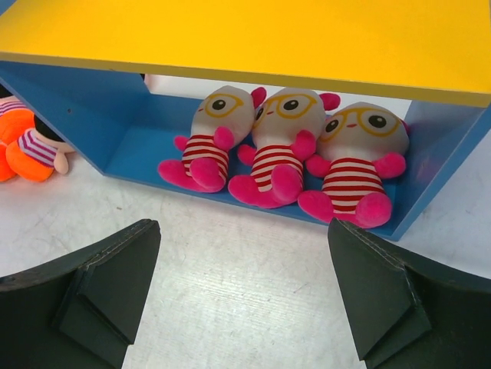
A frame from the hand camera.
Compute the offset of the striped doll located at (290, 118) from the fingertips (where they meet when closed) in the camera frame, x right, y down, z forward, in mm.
(67, -108, 270)

